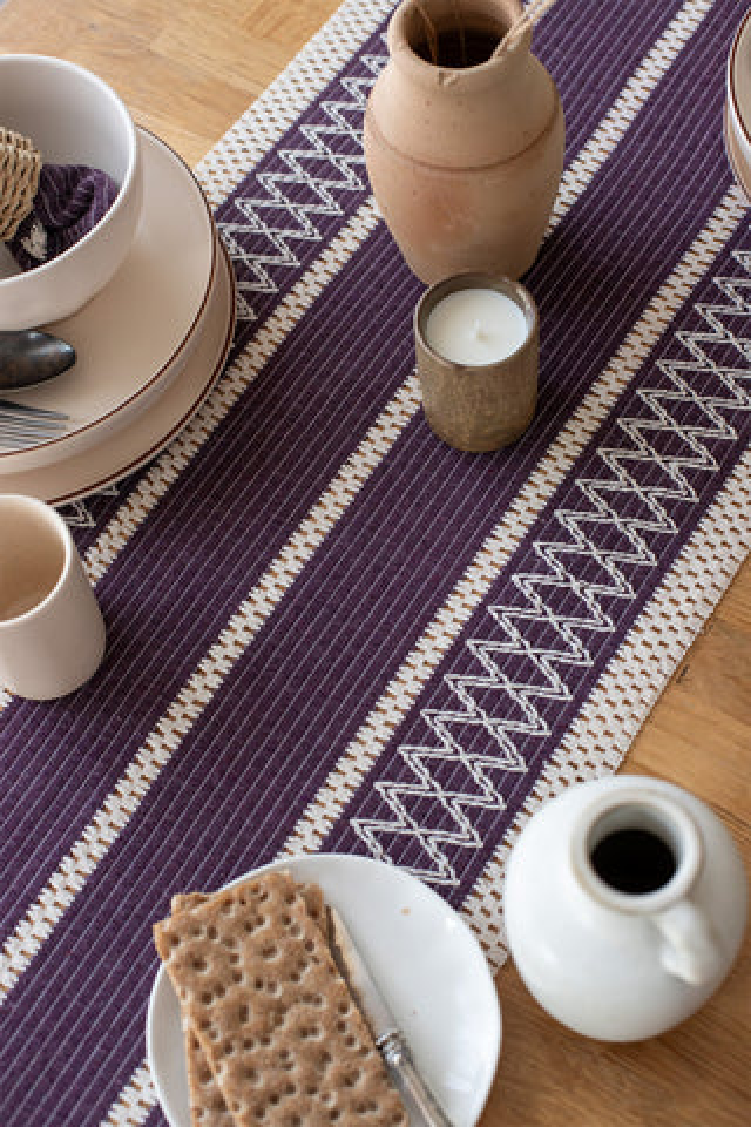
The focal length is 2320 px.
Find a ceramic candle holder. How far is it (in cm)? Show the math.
Pixel: (477, 365)
Endpoints: (477, 275), (479, 451)
Apparent size = sqrt((479 - 477)**2 + (451 - 275)**2) = 176 px
Real size ~ 9.3 cm
Depth = focal length * real size / apparent size = 2320 * 9.3 / 176 = 122.6 cm
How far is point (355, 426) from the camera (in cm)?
130.3
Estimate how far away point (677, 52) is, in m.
1.406
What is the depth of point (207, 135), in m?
1.412
